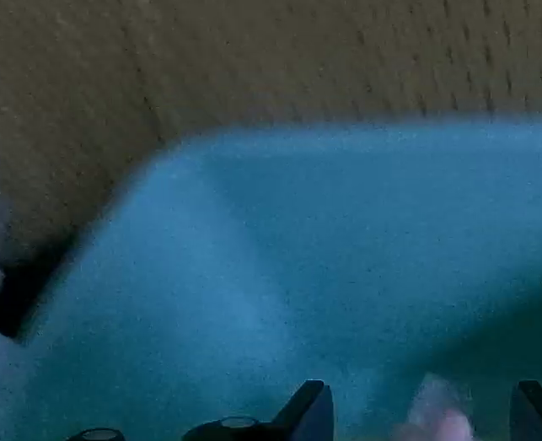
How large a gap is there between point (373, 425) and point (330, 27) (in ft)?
0.632

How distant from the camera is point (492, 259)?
0.248 metres

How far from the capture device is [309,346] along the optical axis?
32.4 cm

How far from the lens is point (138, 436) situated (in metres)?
0.235

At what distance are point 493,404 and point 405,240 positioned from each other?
0.095m

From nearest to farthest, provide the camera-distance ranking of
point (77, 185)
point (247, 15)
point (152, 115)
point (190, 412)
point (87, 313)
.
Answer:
point (87, 313) → point (190, 412) → point (247, 15) → point (152, 115) → point (77, 185)

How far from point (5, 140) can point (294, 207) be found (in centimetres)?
28.8

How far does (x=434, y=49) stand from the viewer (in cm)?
26.6

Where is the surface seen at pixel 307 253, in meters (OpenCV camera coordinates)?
(0.016, 0.015, 0.287)

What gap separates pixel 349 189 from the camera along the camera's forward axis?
0.843 feet

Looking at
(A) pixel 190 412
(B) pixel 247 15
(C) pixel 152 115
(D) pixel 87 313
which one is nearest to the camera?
(D) pixel 87 313

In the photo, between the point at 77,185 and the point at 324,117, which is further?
the point at 77,185

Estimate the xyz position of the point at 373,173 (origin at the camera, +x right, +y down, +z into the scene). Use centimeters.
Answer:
(4.1, -1.9, 24.7)

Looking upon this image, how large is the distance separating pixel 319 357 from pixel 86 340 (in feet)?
0.470

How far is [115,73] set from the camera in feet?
1.184

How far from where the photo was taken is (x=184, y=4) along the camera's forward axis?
31.0 centimetres

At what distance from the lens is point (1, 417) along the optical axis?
7.63 inches

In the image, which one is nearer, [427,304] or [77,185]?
[427,304]

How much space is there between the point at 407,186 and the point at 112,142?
0.224 meters

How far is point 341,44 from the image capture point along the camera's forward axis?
0.936 feet

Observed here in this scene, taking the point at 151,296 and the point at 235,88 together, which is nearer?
the point at 151,296

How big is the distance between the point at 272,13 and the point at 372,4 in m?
0.050

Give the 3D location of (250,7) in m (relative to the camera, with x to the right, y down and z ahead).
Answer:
(-0.013, -0.103, 0.295)
